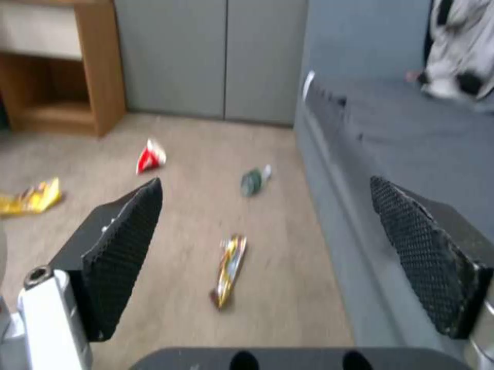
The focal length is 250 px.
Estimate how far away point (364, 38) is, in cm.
109.3
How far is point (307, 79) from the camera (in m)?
1.000
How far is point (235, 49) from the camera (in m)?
1.287
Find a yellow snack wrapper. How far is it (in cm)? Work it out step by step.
Position in the image: (38, 198)
Edge pixels: (27, 189), (34, 212)
Size in the image = √((34 - 27)² + (212 - 189)²) = 24 px
Real size ≈ 7.6 cm
Depth = focal length · real size / size in the image = 250 · 7.6 / 24 = 79.2 cm
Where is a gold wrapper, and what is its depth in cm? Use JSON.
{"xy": [235, 245], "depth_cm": 69.9}
